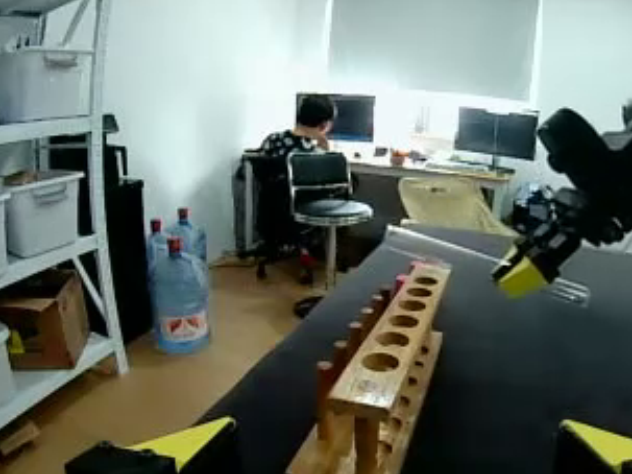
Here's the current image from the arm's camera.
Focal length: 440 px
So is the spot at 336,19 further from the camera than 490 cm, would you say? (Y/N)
N

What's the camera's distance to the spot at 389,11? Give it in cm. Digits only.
274.7

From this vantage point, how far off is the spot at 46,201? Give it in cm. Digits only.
121.7

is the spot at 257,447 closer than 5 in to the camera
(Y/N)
N

